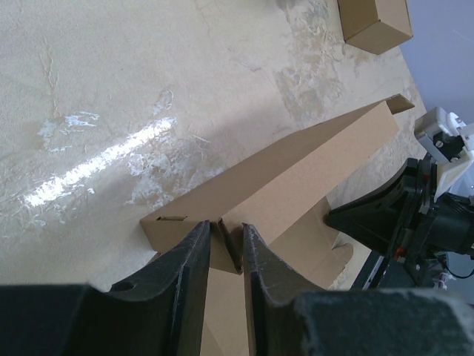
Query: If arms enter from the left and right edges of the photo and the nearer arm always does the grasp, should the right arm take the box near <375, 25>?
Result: yes
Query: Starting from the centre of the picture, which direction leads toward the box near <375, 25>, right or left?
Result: right
